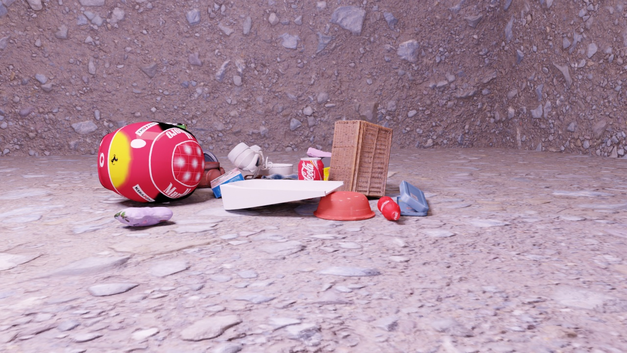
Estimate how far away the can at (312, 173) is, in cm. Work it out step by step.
Edge pixels: (311, 157), (311, 201)
Real size across the view ≈ 11.2 cm
Apparent size = 201 − 157 = 44 px
Focal length ≈ 450 px
Depth = focal length × real size / apparent size = 450 × 11.2 / 44 = 114.5 cm
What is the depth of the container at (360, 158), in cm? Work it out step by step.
Edge pixels: (365, 121), (356, 192)
Real size across the view ≈ 18.4 cm
Apparent size = √((365 − 356)² + (192 − 121)²) = 72 px
Depth = focal length × real size / apparent size = 450 × 18.4 / 72 = 115.0 cm
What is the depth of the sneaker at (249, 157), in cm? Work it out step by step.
Edge pixels: (237, 144), (263, 168)
Real size across the view ≈ 10.3 cm
Apparent size = √((263 − 237)² + (168 − 144)²) = 35 px
Depth = focal length × real size / apparent size = 450 × 10.3 / 35 = 132.4 cm
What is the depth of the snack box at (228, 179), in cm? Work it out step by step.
Edge pixels: (212, 191), (241, 173)
Real size across the view ≈ 9.4 cm
Apparent size = √((241 − 212)² + (191 − 173)²) = 34 px
Depth = focal length × real size / apparent size = 450 × 9.4 / 34 = 124.4 cm
